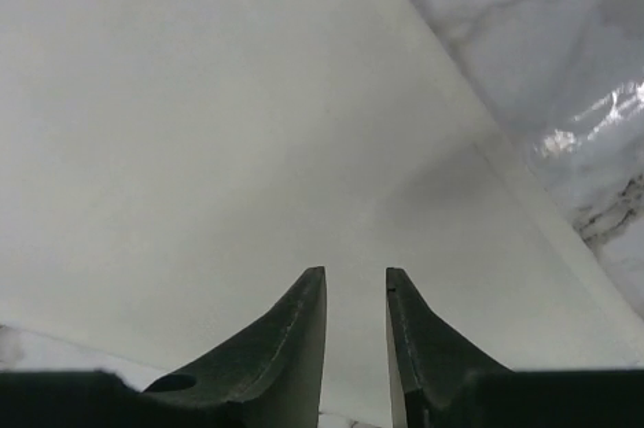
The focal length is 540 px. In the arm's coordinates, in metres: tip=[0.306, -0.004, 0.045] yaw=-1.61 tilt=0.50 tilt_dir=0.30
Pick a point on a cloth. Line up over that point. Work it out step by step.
Cloth: pixel (142, 85)
Spot straight below the gripper: (378, 228)
Error right in the picture: about -0.077 m
Error up in the picture: about 0.046 m
Picture right, in the arm's axes = (cos(yaw), sin(yaw)) = (cos(-1.61), sin(-1.61)) = (-0.039, -0.999)
Picture up, in the arm's axes = (-sin(yaw), cos(yaw)) = (0.999, -0.039)
Move = error right * picture right + error up * picture up = -0.077 * (-0.039, -0.999) + 0.046 * (0.999, -0.039) = (0.049, 0.075) m
New position = tip + move = (0.306, -0.004) + (0.049, 0.075) = (0.355, 0.071) m
Length of the move = sqrt(0.049^2 + 0.075^2) = 0.090 m
Lined up before the move (within 0.02 m)? 0.090 >= 0.02, so no
